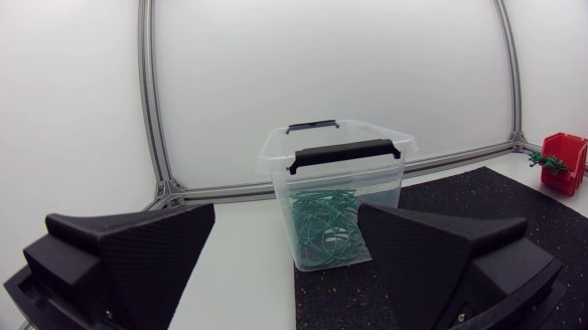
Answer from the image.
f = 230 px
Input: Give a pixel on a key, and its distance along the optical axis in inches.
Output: can't see any key
